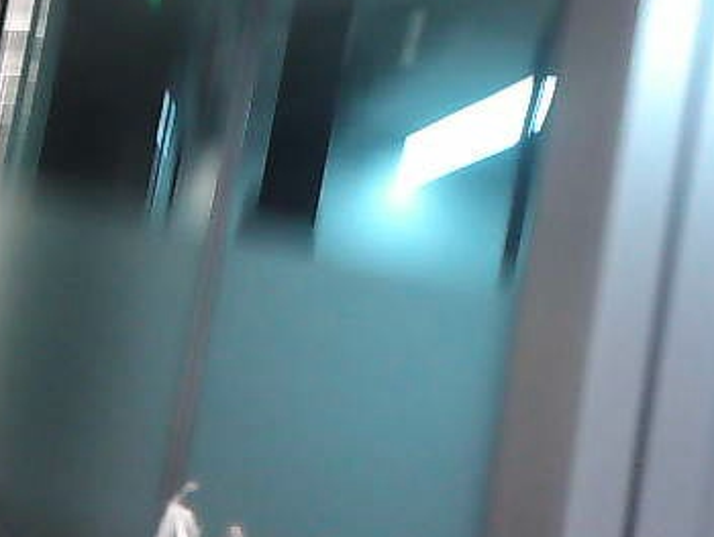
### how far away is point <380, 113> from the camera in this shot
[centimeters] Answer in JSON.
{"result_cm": 290.8}

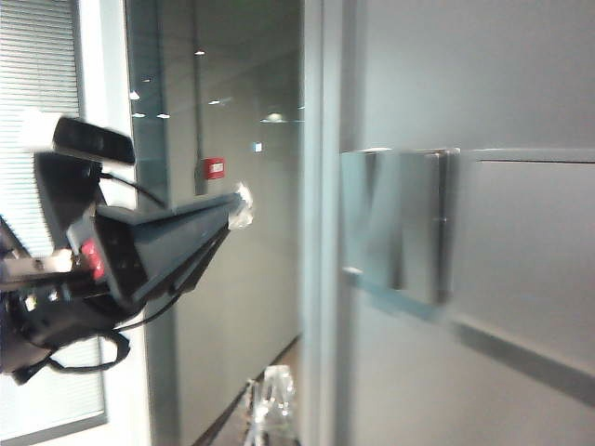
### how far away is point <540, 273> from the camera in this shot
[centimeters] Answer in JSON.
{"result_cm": 20.1}

